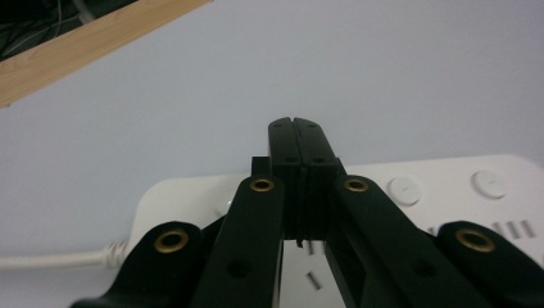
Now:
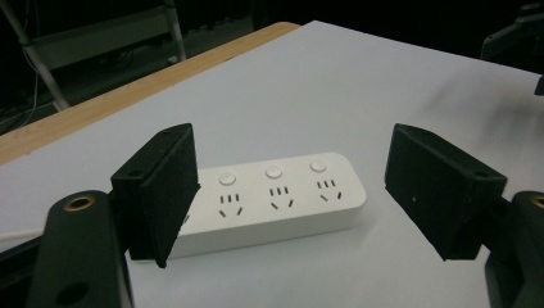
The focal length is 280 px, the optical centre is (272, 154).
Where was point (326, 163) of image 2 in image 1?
[504, 180]
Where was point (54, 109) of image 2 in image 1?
[80, 23]
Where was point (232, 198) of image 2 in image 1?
hidden
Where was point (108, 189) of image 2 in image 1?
[119, 177]
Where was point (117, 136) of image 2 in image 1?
[133, 83]
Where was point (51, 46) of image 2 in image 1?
out of view
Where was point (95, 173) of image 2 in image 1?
[101, 146]
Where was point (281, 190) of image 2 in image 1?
hidden
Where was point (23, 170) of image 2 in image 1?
[3, 130]
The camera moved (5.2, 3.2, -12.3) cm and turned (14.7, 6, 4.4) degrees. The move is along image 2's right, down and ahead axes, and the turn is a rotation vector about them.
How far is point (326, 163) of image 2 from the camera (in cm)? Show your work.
In image 1: (504, 180)
Lens distortion: small
Without the rotation = (504, 180) rotated by (-14.7, -6, -4.4) degrees = (472, 234)
Disparity in x = 472 - 326 = 146 px
Pixels from centre = 472 - 272 = 200 px
Depth = (focal length * move right - pixels from centre * move ahead) / disparity = (280 * 5.2 - 200 * (-12.3)) / 146 = (1456 - (-2460)) / 146 = 3916 / 146 = 26.8 cm
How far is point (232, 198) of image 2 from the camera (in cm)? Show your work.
In image 1: hidden, so can't triangulate
Depth: about 23.6 cm
